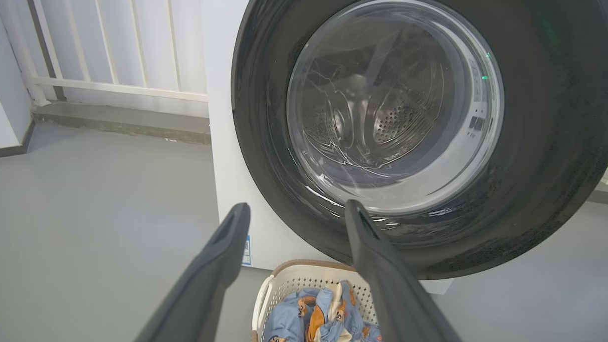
### Is pixel (223,53) less than 24 inches away from where the picture was taken?
A) No B) Yes
B)

### Depth ordering question: pixel (238,70) in front of pixel (146,222) relative to the camera?
A) Yes B) No
A)

### Could you check if pixel (529,40) is closer to the camera than 20 inches?
A) No B) Yes
B)

### Is pixel (403,144) nearer than 10 inches to the camera or not?
A) No B) Yes
A)

### Q: distance between pixel (37,207) and pixel (529,40)?
A) 14.3 inches B) 51.0 inches C) 27.0 inches
B)

### Let me know the depth of pixel (37,207).
A) 30.5 inches B) 4.0 inches C) 15.5 inches D) 7.8 inches
A)

